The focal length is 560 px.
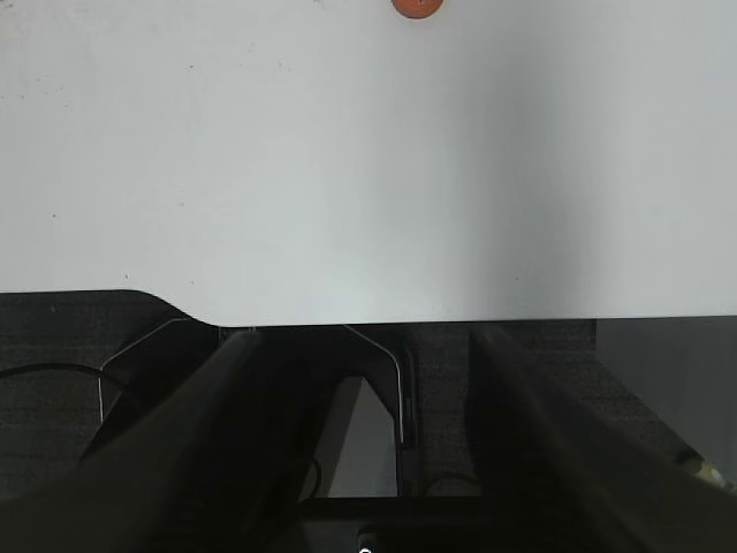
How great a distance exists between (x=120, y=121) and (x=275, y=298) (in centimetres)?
13.6

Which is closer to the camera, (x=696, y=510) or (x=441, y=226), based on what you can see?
(x=696, y=510)

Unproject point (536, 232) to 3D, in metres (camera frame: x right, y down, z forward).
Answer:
(0.091, -0.013, 0.313)

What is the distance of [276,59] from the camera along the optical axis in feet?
1.038

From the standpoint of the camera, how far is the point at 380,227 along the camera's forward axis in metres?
0.320

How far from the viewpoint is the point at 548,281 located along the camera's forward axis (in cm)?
31.5

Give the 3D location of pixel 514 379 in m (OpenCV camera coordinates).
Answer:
(0.024, 0.021, 0.095)

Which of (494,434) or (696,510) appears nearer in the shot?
(696,510)

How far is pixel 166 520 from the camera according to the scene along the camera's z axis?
0.065 m

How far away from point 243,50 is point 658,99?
0.739 feet

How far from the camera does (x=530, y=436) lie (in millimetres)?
83

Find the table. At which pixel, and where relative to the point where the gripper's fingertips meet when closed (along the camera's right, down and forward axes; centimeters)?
[369,172], offset (0.0, -7.2, 19.7)

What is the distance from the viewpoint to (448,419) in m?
0.965

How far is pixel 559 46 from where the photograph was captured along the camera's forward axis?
0.302m

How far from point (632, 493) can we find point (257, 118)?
0.957 ft

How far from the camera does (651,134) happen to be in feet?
0.991

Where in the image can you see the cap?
(416, 6)

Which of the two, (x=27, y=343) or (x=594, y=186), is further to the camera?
(x=27, y=343)

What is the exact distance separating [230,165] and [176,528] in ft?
0.903
